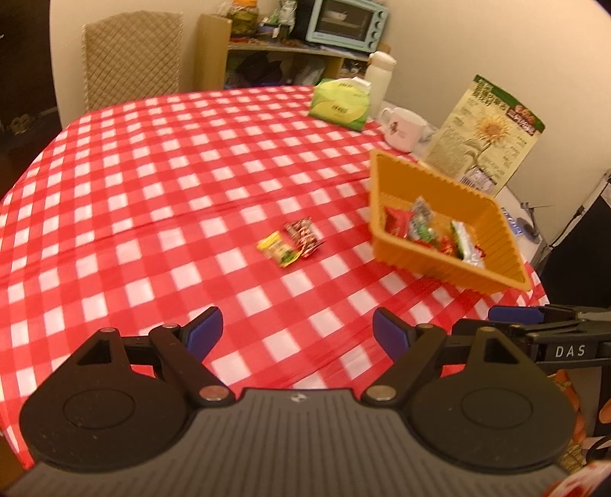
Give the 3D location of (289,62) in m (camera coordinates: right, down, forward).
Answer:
(-0.052, -1.032, 1.404)

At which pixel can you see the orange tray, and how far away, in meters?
(492, 263), 0.404 meters

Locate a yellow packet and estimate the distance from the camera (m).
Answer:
(277, 249), 0.338 m

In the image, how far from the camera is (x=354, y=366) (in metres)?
0.269

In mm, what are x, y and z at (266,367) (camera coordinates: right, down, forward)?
(-30, 119, 252)

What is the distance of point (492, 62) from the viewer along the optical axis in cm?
83.6

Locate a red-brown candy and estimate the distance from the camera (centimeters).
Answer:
(303, 236), 35.7 centimeters

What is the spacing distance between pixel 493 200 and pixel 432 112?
1002 mm

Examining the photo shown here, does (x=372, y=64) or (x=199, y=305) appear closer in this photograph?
(x=199, y=305)

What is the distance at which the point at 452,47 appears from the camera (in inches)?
37.80

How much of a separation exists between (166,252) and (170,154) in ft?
0.703

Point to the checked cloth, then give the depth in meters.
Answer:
(152, 199), 0.362 meters

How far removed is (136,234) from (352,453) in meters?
0.347

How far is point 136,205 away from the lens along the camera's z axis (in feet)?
1.139

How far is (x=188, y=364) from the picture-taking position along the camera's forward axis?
7.0 cm

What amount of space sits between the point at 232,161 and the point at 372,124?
423 millimetres

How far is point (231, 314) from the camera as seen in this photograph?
28.3cm

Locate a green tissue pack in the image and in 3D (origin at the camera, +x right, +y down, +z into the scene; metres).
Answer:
(339, 103), at (0.094, -0.317, 0.593)

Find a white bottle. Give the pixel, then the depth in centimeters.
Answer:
(379,77), 63.7 centimeters

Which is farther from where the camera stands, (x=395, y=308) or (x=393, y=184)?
(x=393, y=184)

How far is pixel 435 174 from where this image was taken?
1.478 ft

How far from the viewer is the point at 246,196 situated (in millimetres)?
403
